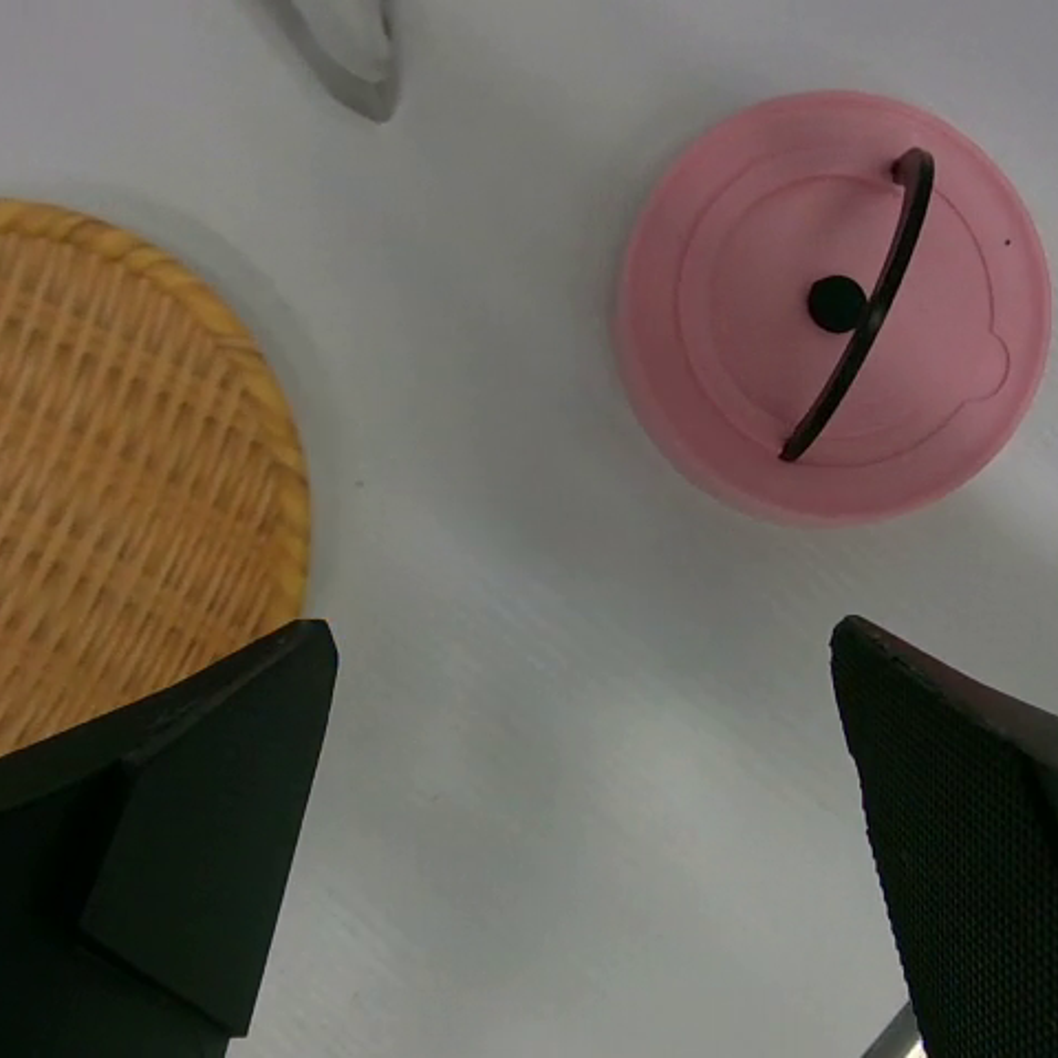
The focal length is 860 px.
check: width of the round pink lid < 28 cm? -> yes
From where this photo was taken, how far away is the round pink lid? Answer in cm. No need to be exact. -> 24 cm
Determine the distance from the orange woven disc at pixel (80, 486) to the round pink lid at pixel (801, 192). Answer in cm. No need to be exact. -> 22 cm
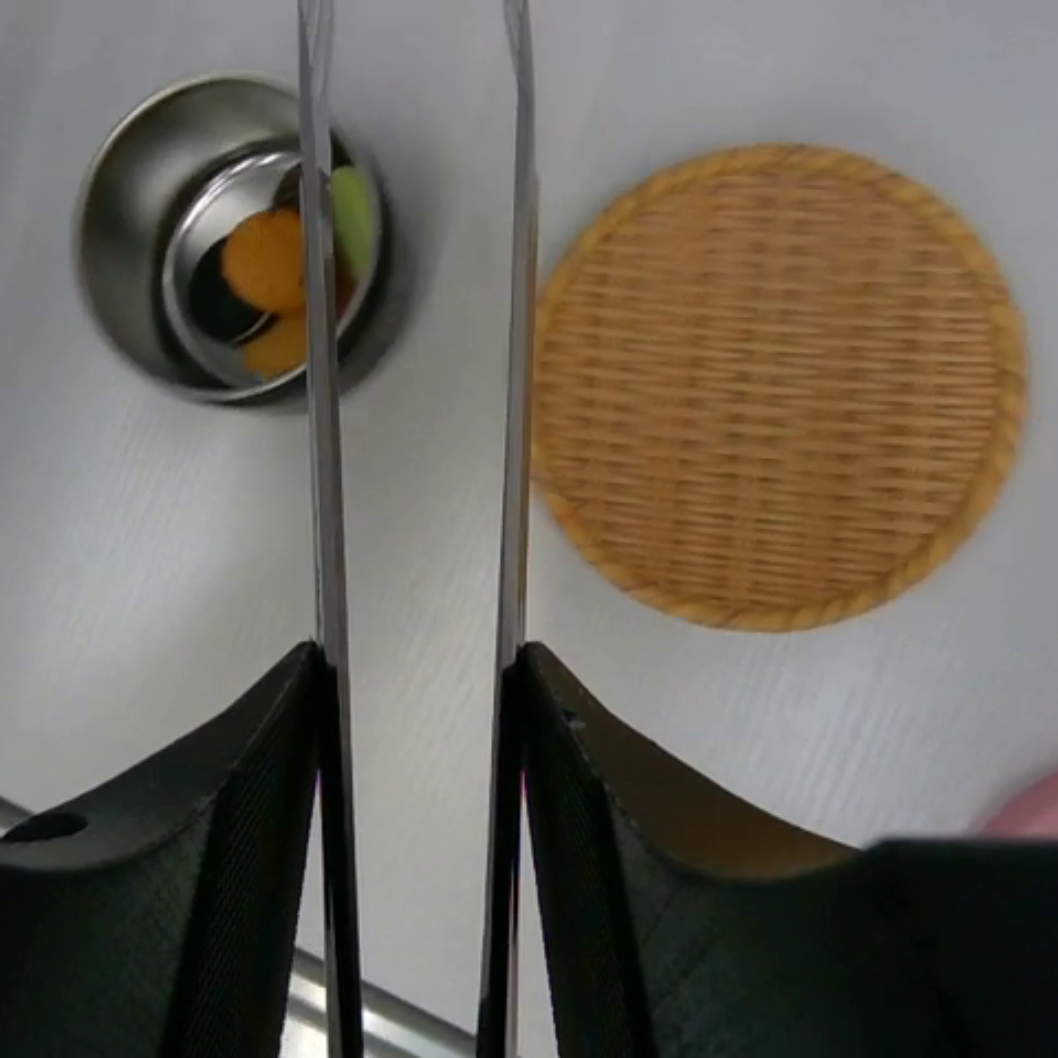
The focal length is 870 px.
check: width of the woven disc < 40 cm? -> yes
From where this photo was taken, how far away is the steel bowl? Answer in cm. No need to be exact. -> 35 cm
Determine the distance from the steel bowl at pixel (206, 155) to the woven disc at pixel (779, 406). Answer in cm. No need to be exact. -> 25 cm
